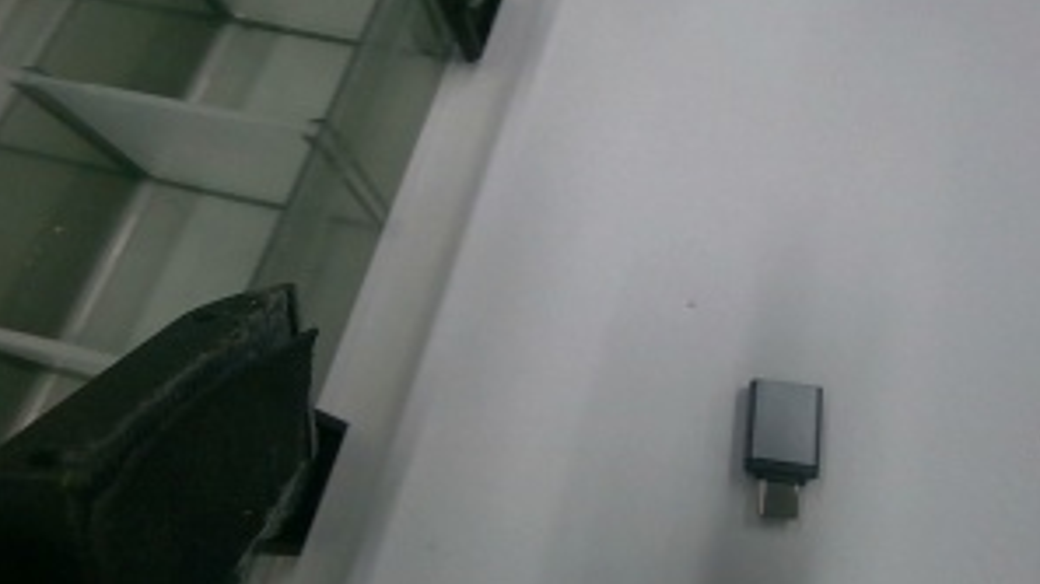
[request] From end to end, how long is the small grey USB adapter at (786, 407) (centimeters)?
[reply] 3 cm.
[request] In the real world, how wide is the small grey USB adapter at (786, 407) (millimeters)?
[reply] 14 mm.
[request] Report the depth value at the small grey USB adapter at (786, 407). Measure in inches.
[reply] 6 in.
